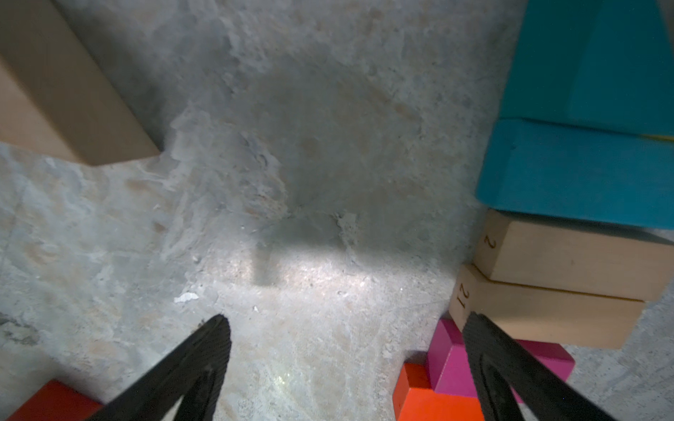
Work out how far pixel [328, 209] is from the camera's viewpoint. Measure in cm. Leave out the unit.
10.3
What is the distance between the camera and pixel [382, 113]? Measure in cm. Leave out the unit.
9.3
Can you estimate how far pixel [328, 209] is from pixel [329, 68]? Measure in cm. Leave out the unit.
5.1
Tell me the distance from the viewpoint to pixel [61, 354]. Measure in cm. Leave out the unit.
12.1
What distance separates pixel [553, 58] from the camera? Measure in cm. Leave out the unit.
7.1
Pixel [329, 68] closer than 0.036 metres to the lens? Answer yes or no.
no
